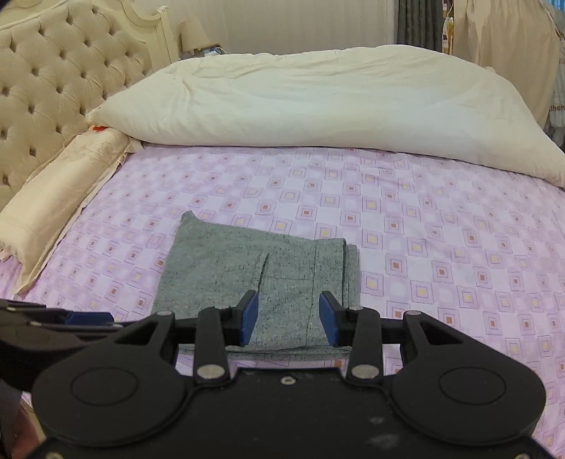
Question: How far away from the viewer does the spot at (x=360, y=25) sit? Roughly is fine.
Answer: The z-distance from the camera to the spot at (x=360, y=25) is 160 cm.

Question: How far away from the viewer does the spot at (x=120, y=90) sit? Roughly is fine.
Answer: The z-distance from the camera to the spot at (x=120, y=90) is 98 cm.

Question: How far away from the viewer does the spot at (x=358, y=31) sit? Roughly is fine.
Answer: The z-distance from the camera to the spot at (x=358, y=31) is 165 cm.

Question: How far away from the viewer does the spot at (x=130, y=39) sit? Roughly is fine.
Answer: The z-distance from the camera to the spot at (x=130, y=39) is 91 cm.

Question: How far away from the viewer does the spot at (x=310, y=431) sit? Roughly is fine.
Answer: The z-distance from the camera to the spot at (x=310, y=431) is 4 cm.

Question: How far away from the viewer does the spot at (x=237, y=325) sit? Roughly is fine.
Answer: The z-distance from the camera to the spot at (x=237, y=325) is 9 cm.

